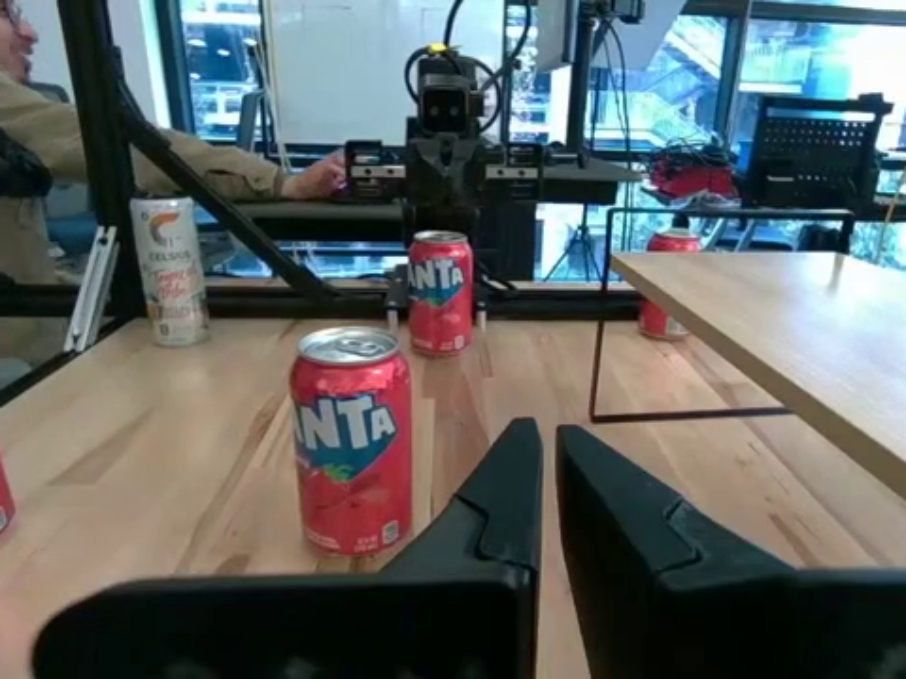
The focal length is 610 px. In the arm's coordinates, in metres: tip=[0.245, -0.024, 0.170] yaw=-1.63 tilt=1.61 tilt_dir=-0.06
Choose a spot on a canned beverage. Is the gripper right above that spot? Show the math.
Canned beverage: pixel (352, 387)
Going straight down, the gripper lands: below the picture
Offset right in the picture ≈ -0.083 m
Offset up in the picture ≈ 0.190 m
Picture right, in the arm's axes = (cos(yaw), sin(yaw)) = (cos(-1.63), sin(-1.63)) = (-0.059, -0.998)
Picture up, in the arm's axes = (-sin(yaw), cos(yaw)) = (0.998, -0.059)
Move = offset right × picture right + offset up × picture up = -0.083 × (-0.059, -0.998) + 0.190 × (0.998, -0.059) = (0.195, 0.072) m
Target = tip + move = (0.245, -0.024) + (0.195, 0.072) = (0.440, 0.048) m
Distance to move = √(0.195² + 0.072²) = 0.208 m
Lined up (within 0.02 m)? 0.208 ≥ 0.02, so no
